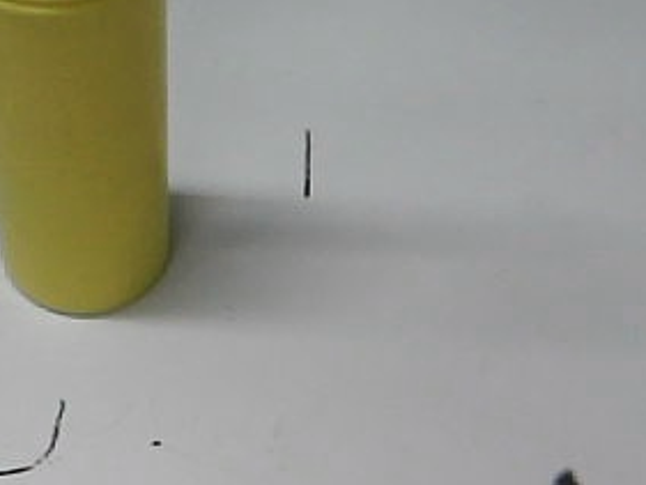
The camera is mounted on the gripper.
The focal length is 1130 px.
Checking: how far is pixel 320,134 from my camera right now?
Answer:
48.2 centimeters.
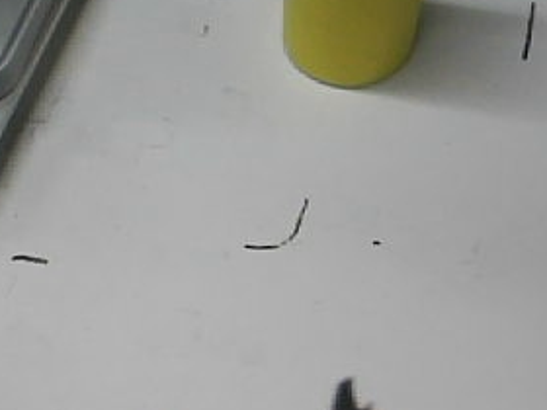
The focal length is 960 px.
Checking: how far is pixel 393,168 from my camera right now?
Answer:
43.4 centimeters.
